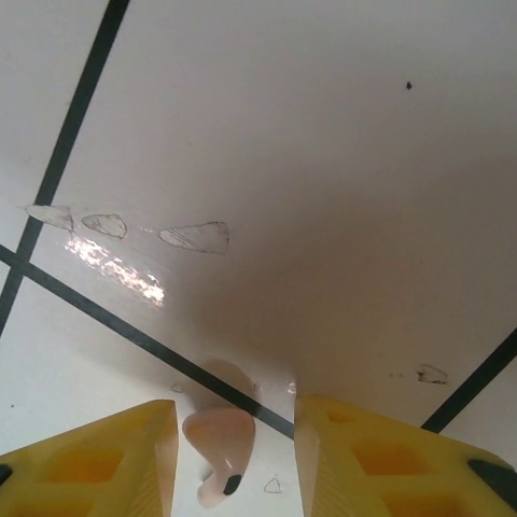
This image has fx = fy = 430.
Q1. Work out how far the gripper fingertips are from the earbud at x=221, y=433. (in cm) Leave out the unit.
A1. 0.4

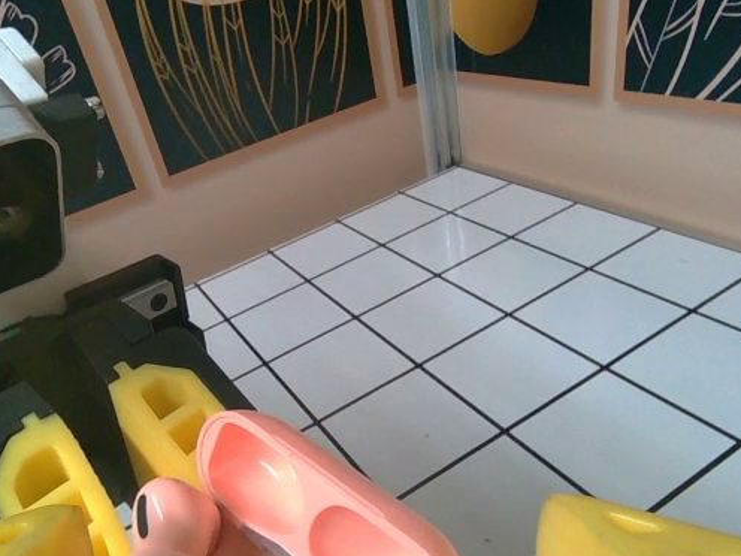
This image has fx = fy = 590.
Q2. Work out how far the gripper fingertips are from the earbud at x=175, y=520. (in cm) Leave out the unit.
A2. 2.5

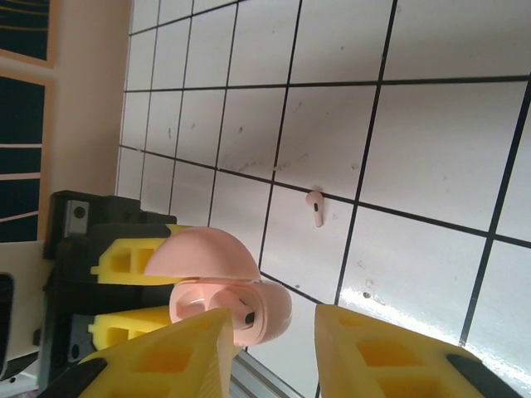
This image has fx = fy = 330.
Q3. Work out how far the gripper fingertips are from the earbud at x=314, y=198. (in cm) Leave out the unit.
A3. 21.8

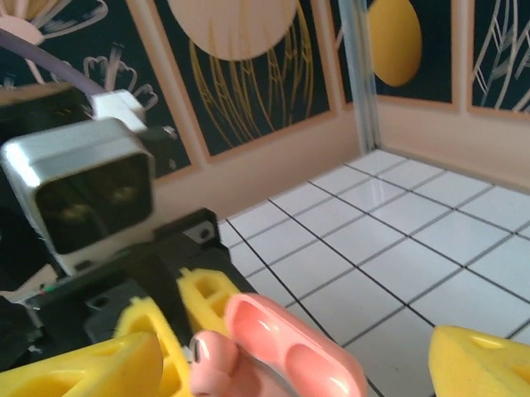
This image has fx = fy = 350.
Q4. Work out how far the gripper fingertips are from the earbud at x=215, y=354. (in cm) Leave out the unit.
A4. 3.5

